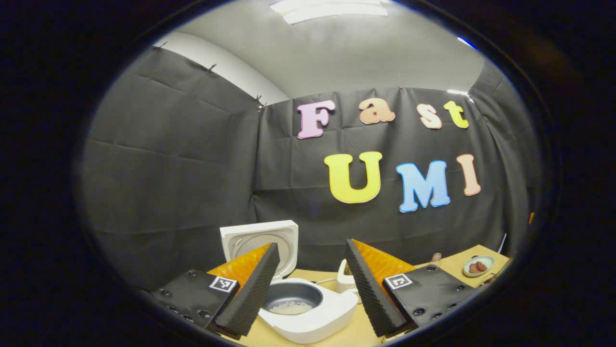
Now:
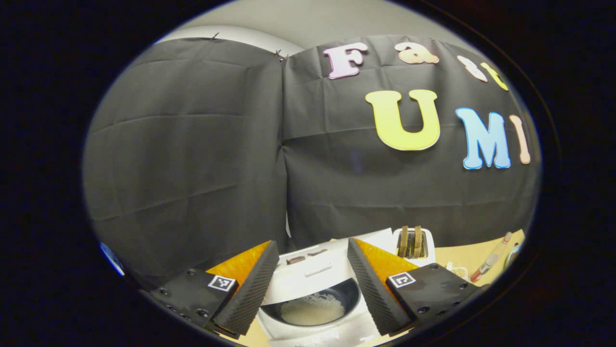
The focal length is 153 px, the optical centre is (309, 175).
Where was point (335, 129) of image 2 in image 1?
[298, 184]
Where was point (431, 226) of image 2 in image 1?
hidden
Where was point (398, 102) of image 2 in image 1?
[349, 164]
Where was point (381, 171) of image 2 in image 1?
[332, 218]
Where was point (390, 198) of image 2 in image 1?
[340, 238]
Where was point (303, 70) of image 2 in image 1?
[277, 124]
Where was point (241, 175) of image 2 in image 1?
[219, 216]
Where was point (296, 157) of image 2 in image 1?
[264, 205]
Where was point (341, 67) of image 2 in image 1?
[309, 128]
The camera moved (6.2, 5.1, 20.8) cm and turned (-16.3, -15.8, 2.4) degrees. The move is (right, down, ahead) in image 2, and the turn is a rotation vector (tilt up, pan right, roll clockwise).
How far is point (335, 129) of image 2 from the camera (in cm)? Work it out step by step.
In image 1: (298, 184)
Lens distortion: too large to triangulate
Estimated depth ≈ 74.2 cm
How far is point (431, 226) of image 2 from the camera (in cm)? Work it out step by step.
In image 1: hidden, so can't triangulate
Estimated depth ≈ 52.2 cm
